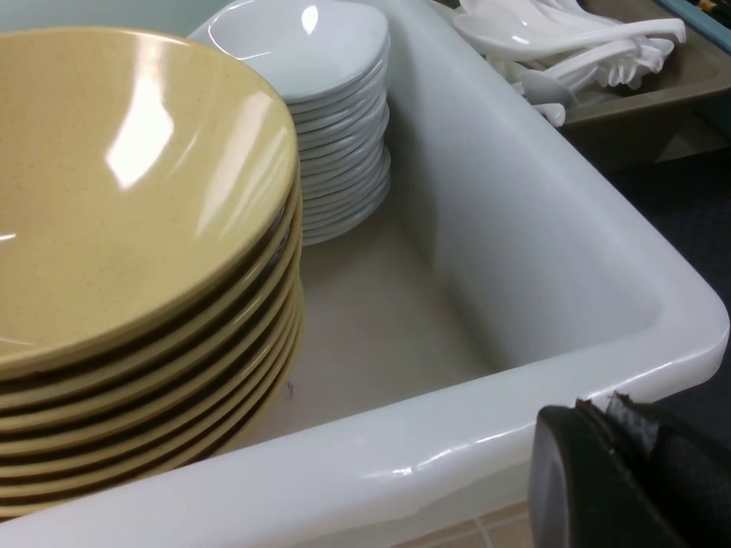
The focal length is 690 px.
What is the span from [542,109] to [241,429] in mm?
287

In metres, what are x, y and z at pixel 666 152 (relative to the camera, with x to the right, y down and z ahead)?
(0.247, -0.100, 0.580)

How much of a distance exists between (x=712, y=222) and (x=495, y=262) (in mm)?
216

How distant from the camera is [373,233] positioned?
0.51 metres

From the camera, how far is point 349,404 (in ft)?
1.33

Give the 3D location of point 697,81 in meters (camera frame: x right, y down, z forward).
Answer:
(0.239, -0.139, 0.512)

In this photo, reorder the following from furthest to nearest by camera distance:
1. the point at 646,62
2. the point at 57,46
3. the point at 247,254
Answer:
1. the point at 646,62
2. the point at 57,46
3. the point at 247,254

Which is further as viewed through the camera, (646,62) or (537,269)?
(646,62)

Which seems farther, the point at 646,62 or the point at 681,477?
the point at 646,62

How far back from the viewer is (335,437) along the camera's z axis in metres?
0.23

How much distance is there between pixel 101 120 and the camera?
1.158ft

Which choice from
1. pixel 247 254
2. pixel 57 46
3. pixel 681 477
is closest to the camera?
pixel 681 477

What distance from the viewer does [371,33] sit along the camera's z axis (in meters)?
0.43

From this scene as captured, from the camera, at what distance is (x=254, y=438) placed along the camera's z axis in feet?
1.27

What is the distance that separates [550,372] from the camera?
24.6cm

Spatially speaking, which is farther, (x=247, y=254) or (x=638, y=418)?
(x=247, y=254)

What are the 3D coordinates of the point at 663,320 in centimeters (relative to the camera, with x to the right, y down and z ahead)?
(11.1, 1.7, 26.2)

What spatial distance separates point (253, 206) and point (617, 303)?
0.16 m

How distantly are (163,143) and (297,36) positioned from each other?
142mm

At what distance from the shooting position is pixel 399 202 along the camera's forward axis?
51.2cm

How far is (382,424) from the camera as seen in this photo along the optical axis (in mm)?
232

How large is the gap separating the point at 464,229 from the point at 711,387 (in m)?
0.17

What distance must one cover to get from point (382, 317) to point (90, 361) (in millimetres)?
254
